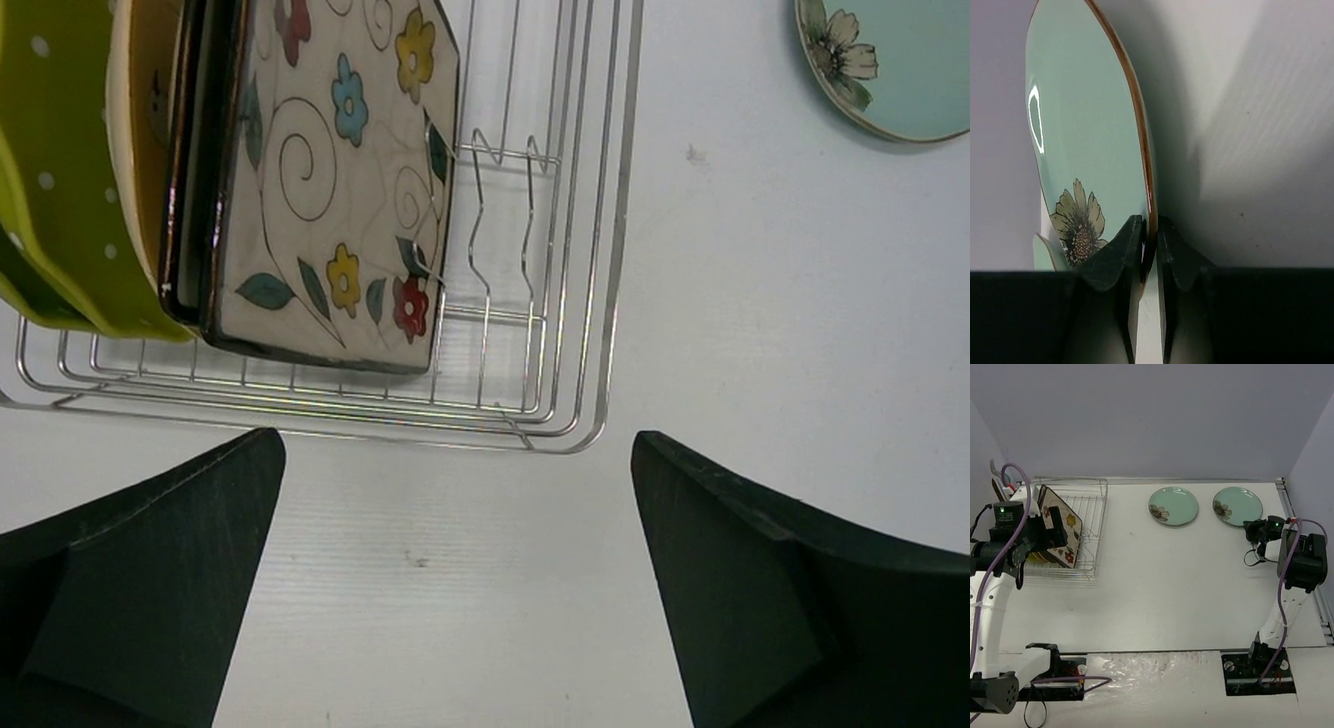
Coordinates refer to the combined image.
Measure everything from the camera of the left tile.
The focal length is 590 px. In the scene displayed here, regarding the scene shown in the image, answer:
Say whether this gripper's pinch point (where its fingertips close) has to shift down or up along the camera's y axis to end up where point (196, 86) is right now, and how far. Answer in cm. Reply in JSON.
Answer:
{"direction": "up", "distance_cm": 10.2}

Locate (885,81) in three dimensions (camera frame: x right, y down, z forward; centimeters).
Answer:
(31.8, -22.8, 45.7)

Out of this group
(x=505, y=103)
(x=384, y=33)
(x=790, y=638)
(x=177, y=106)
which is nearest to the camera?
(x=790, y=638)

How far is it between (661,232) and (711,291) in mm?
57

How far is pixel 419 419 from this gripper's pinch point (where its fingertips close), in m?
0.260

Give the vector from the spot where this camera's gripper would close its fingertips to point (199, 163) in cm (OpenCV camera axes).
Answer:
(-7.8, -8.0, 2.7)

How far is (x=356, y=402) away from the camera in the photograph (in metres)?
0.399

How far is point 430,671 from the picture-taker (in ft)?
1.328

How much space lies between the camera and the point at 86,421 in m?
0.374

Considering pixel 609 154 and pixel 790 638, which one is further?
pixel 609 154

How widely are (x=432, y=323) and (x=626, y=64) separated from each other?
0.247 metres

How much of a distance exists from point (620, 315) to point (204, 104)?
31.7 cm

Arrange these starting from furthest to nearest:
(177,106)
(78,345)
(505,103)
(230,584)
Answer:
(505,103), (78,345), (177,106), (230,584)

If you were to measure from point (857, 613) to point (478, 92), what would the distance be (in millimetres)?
421

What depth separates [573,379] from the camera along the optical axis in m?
0.424

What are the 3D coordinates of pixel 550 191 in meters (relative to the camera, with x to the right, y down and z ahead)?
(0.050, -0.130, 0.424)

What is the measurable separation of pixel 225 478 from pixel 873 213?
521 mm

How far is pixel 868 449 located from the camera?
0.457m

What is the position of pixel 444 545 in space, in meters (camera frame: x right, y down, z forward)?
(-0.024, 0.118, 0.408)

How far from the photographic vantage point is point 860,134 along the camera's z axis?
462 mm

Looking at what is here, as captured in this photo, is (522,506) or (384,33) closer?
(384,33)

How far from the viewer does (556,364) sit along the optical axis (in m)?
0.420

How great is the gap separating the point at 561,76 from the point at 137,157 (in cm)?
32.2

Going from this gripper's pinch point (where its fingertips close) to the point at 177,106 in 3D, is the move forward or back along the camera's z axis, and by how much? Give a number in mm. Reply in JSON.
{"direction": "forward", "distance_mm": 22}

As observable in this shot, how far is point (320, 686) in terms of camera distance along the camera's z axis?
1.292 feet

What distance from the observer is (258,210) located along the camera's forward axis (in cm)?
20.4

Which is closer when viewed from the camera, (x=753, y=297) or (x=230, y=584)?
(x=230, y=584)
